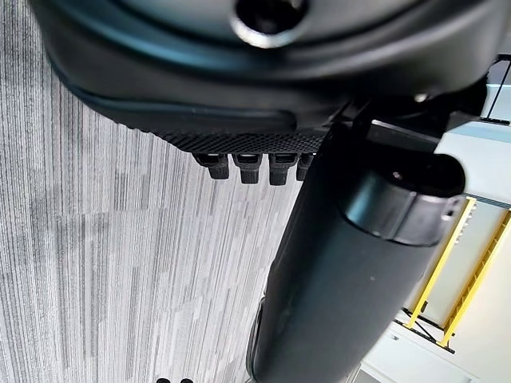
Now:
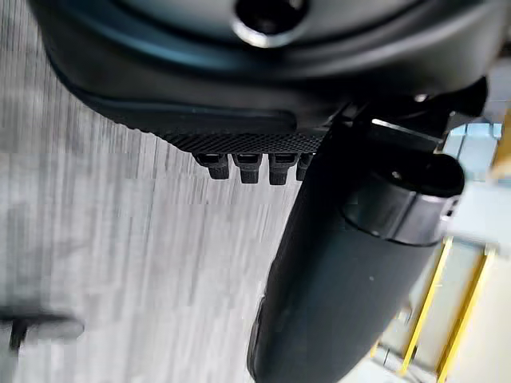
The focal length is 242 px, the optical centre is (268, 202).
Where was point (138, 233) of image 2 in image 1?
hidden
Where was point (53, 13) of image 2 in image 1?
on the gripper
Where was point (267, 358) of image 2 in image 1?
on the gripper
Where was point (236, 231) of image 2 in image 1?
hidden
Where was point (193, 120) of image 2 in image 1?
on the gripper
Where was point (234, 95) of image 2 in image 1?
on the gripper
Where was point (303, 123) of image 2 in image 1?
on the gripper
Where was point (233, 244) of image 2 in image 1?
hidden
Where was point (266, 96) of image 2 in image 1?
on the gripper
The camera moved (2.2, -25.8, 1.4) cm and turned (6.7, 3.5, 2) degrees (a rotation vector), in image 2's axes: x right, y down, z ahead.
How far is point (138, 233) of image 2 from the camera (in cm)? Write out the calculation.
Match in image 1: hidden, so can't triangulate
Depth by eye ≈ 69.0 cm
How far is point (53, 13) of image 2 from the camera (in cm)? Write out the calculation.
Match in image 1: it moves with the camera, so can't triangulate
Depth by eye ≈ 4.1 cm
